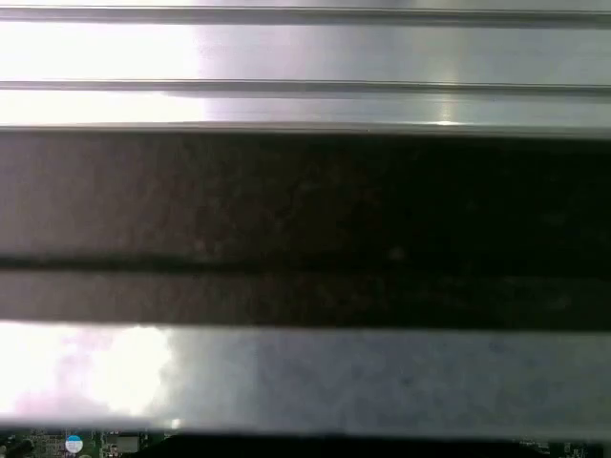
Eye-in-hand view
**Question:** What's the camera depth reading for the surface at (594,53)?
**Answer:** 7.9 inches

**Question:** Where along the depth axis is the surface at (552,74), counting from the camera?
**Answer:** 7.9 inches

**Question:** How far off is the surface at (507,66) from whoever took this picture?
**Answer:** 7.9 inches

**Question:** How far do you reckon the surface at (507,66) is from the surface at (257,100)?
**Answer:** 5.3 inches

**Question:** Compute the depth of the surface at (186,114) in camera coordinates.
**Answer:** 7.9 inches

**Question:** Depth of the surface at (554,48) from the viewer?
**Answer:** 7.8 inches

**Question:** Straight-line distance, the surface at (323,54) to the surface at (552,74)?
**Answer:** 4.8 inches

